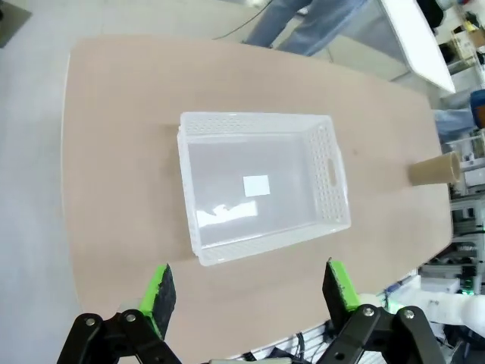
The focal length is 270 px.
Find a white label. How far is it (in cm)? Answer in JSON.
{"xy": [256, 185], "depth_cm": 48.3}
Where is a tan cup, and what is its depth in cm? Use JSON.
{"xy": [440, 170], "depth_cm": 61.8}
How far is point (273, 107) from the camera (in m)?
0.519
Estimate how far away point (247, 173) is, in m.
0.478
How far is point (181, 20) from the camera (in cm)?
135.8
